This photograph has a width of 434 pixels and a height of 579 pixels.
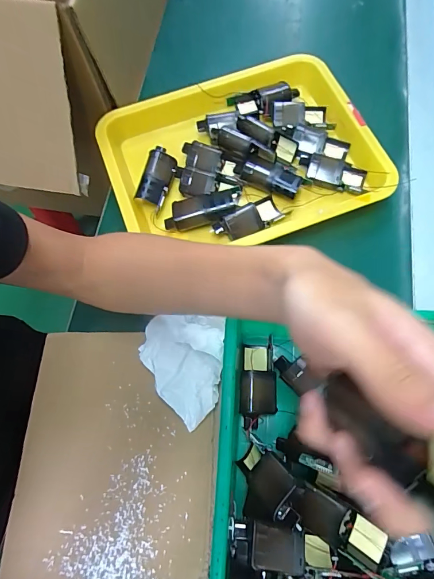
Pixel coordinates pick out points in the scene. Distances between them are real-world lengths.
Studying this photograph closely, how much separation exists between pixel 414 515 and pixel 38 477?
355 mm

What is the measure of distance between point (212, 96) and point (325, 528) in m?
0.545

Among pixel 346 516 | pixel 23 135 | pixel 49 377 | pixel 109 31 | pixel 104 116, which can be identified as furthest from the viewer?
pixel 109 31

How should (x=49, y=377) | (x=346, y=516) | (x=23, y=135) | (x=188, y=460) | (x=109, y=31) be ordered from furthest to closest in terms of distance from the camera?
(x=109, y=31), (x=23, y=135), (x=49, y=377), (x=188, y=460), (x=346, y=516)

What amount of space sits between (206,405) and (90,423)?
12.7 centimetres

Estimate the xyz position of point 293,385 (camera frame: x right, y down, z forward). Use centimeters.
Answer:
(8.0, 10.3, 33.9)

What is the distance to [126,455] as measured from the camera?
33.4 centimetres

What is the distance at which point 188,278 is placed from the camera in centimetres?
25.4

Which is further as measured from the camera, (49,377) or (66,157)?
(66,157)

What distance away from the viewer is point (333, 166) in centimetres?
44.4

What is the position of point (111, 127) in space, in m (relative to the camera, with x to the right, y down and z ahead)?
(-0.142, -0.215, 0.504)

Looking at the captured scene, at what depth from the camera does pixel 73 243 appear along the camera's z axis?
12.18 inches

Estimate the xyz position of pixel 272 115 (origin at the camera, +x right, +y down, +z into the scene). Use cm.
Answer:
(8.1, -23.9, 50.5)

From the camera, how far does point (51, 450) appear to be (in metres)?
0.346

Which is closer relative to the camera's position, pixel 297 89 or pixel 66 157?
pixel 66 157

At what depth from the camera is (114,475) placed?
0.327 m

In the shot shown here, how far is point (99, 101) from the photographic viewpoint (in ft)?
1.650

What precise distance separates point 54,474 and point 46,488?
1.4cm

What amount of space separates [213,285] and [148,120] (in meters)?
0.370

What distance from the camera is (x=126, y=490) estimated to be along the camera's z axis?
1.050 feet

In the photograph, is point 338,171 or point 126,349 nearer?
point 126,349

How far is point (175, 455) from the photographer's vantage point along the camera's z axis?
0.329m

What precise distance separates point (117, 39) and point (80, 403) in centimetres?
70.6
